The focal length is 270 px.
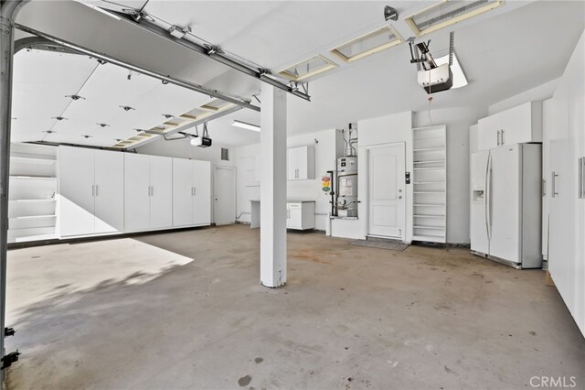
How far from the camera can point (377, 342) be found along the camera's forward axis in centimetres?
207

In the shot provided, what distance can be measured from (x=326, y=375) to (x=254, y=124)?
6.10 meters

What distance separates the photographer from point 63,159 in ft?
20.1

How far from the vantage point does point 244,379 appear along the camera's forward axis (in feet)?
5.49

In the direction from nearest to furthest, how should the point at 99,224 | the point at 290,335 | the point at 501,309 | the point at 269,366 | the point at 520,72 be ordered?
the point at 269,366
the point at 290,335
the point at 501,309
the point at 520,72
the point at 99,224

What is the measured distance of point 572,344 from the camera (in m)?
2.04

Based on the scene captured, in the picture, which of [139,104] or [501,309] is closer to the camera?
[501,309]

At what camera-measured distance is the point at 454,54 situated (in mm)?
3439

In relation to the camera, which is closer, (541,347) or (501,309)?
(541,347)

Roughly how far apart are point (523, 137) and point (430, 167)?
70.0 inches

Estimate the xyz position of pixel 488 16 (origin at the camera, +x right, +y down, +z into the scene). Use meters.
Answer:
(1.48, -1.35, 2.04)

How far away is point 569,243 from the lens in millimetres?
2158

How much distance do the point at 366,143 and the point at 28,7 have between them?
5.74 meters

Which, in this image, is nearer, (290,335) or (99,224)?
(290,335)

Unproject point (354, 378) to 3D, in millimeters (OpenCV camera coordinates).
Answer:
(384, 1141, 1681)

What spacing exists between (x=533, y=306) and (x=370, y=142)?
4356mm

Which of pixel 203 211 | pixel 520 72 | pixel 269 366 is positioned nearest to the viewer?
pixel 269 366

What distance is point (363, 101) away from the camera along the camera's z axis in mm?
5105

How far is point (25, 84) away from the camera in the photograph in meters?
3.16

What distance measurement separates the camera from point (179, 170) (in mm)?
7867

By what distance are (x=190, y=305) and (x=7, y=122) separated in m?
2.07

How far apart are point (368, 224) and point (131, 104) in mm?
5287

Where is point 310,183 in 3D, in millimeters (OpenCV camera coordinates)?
(519, -333, 7863)
